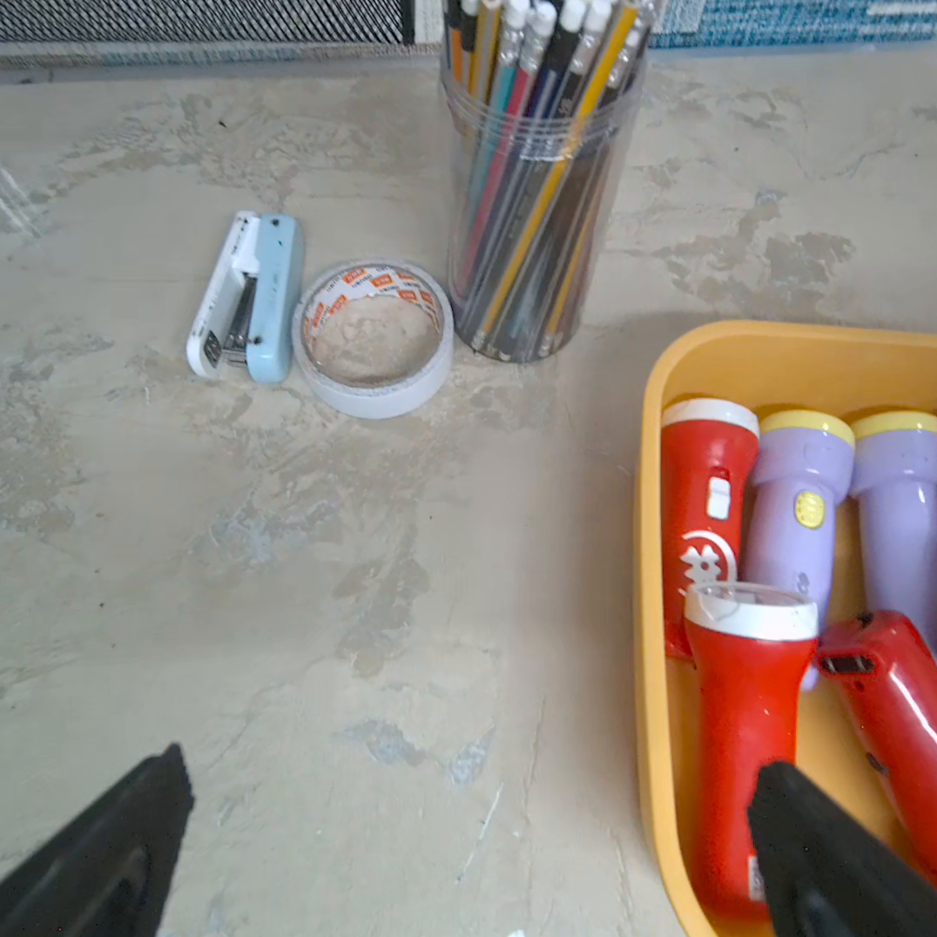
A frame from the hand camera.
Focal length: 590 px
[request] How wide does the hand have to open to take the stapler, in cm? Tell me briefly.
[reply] The stapler: about 5.0 centimeters.
